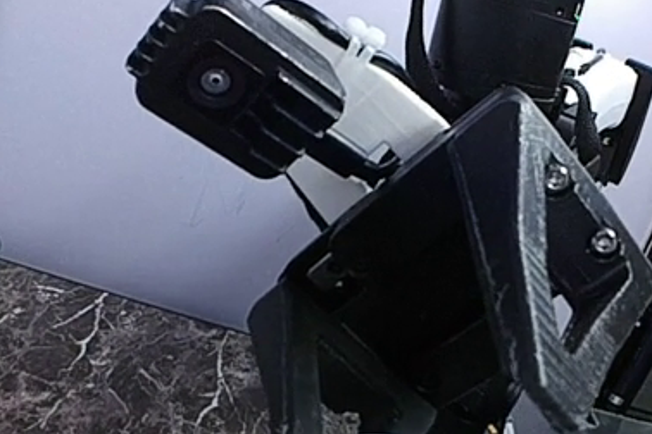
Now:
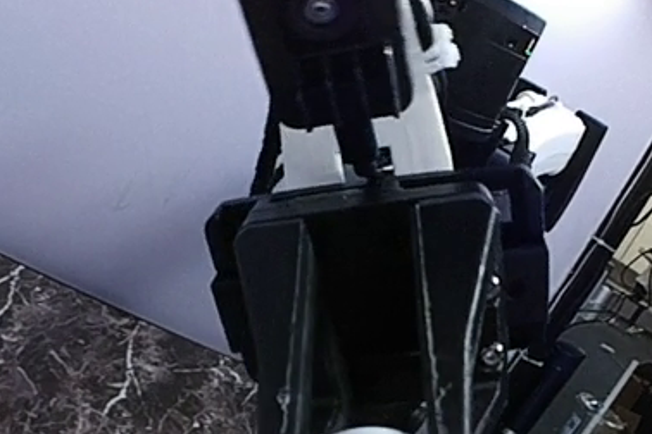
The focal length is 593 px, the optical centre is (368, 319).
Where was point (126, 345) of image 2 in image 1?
[216, 355]
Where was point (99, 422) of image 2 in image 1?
[192, 433]
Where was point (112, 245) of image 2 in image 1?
[193, 261]
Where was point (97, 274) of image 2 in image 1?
[182, 291]
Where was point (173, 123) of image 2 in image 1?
hidden
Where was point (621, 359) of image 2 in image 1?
out of view
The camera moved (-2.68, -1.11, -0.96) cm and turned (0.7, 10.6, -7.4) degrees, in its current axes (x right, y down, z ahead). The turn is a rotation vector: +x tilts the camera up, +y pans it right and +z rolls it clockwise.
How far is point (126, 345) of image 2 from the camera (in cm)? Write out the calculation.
In image 1: (216, 355)
Lens distortion: too large to triangulate
Depth ~ 65.4 cm
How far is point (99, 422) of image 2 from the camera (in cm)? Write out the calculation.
In image 1: (192, 433)
Lens distortion: too large to triangulate
Depth ~ 52.3 cm
